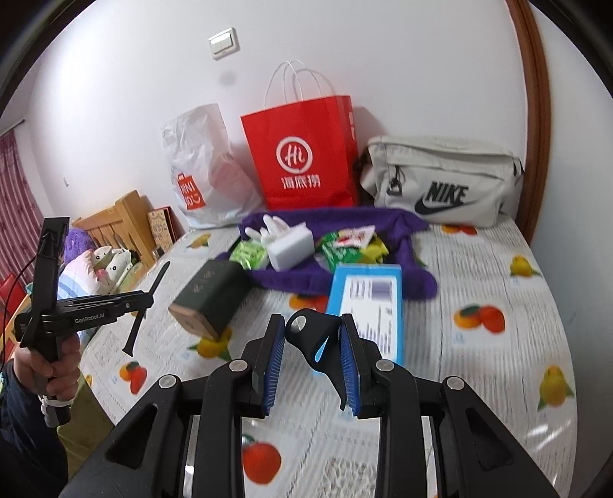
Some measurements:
Please work out how wide the white sponge is. Use inches. A rough figure will do. Just the number.
Answer: 2
The white sponge at (294, 246) is how far from the wooden headboard at (122, 225)? Use inches. A rough figure will do. Just the number.
Answer: 44
What is the distance between the camera and the wooden headboard? Use inches. A rough figure will do. Just the number.
Answer: 37
What is the longest measurement of the white sponge? Use inches. A rough figure will do. Just the number.
Answer: 3
